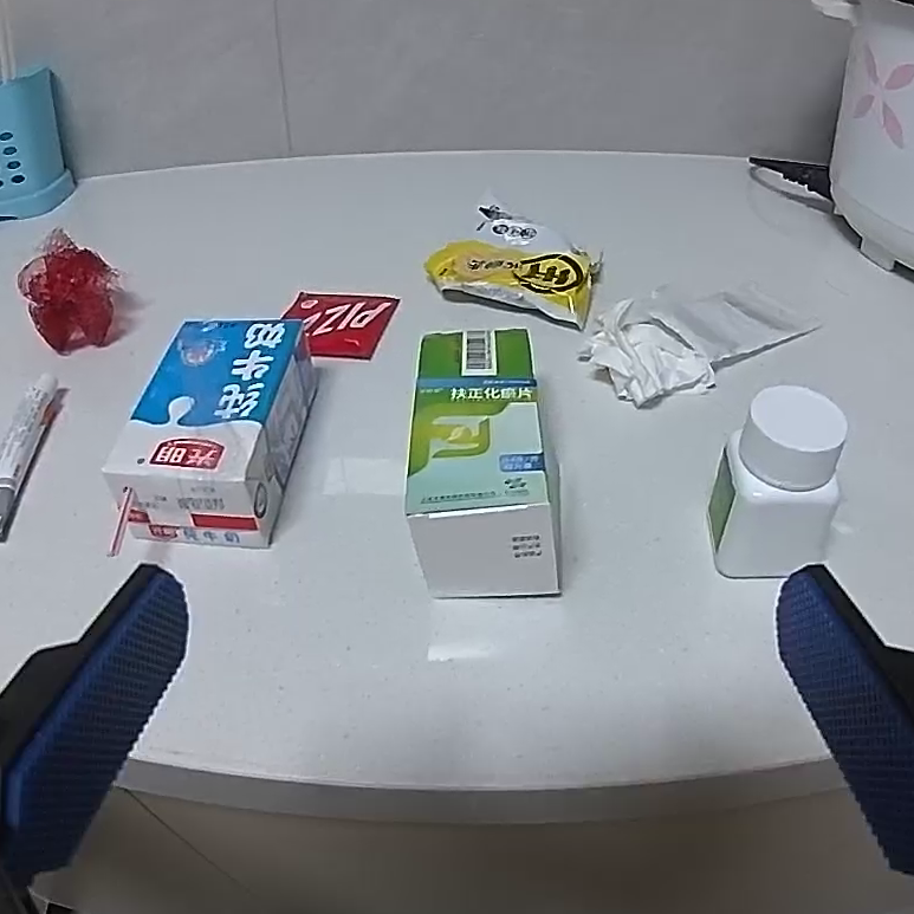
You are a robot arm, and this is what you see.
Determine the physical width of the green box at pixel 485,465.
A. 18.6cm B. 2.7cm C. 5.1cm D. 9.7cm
C

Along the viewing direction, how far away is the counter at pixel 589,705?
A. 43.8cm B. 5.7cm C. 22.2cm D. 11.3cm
C

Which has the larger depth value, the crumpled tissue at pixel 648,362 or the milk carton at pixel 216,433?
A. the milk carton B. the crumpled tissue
B

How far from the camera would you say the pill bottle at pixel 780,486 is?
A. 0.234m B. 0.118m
A

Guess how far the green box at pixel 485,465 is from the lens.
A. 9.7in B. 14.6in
A

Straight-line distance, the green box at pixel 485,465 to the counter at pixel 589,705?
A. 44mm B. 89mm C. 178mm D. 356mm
B

